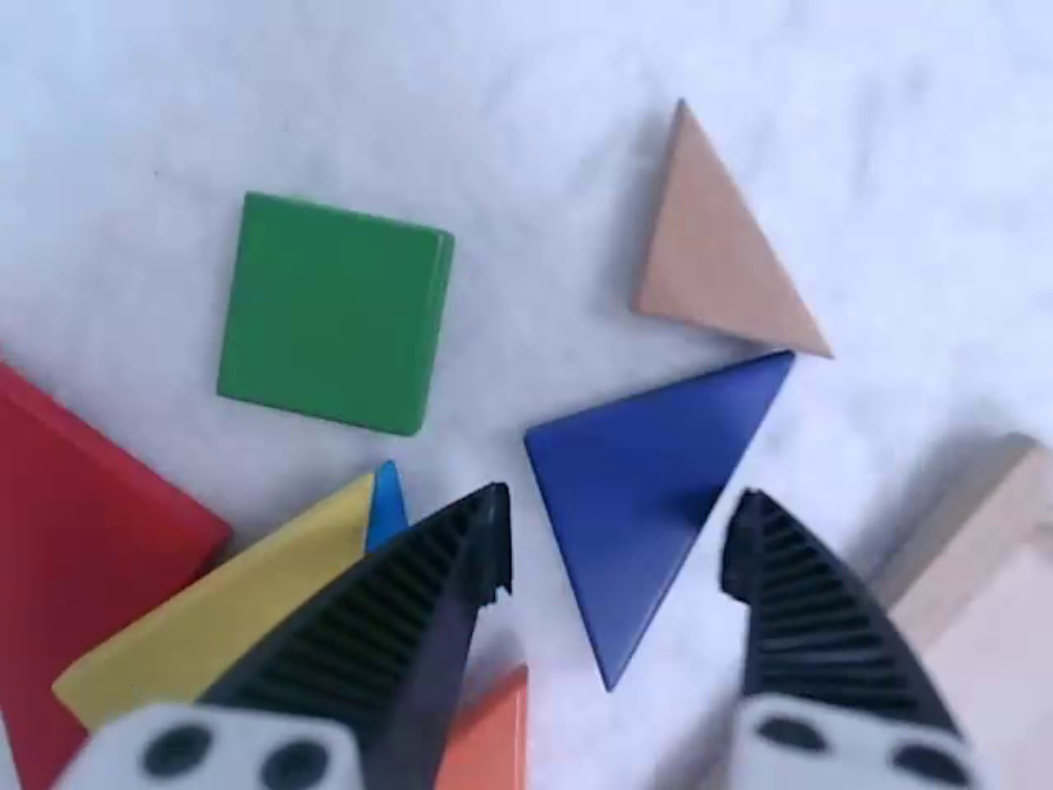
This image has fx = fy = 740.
Say how far the blue triangle at pixel x=650, y=463 is from the green square at pixel x=333, y=315. Tell me briefly. -> It's about 0.059 m.
Tell me how wide the green square is. Tell me briefly. -> Just about 0.035 m.
Find the depth of the blue triangle at pixel x=650, y=463. Tell me briefly. -> Roughly 0.129 m.
